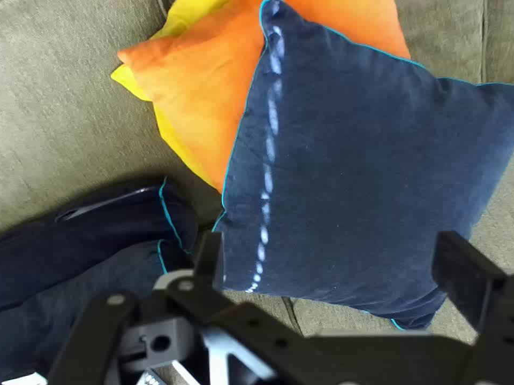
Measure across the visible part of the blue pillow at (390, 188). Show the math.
True size ≈ 34.4 cm
Opposite edges: (236, 138), (479, 217)
Size in pixels = sqrt((479 - 236)^2 + (217 - 138)^2) = 256 px
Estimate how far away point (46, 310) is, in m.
0.639
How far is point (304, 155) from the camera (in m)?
0.468
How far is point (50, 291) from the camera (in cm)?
67.2
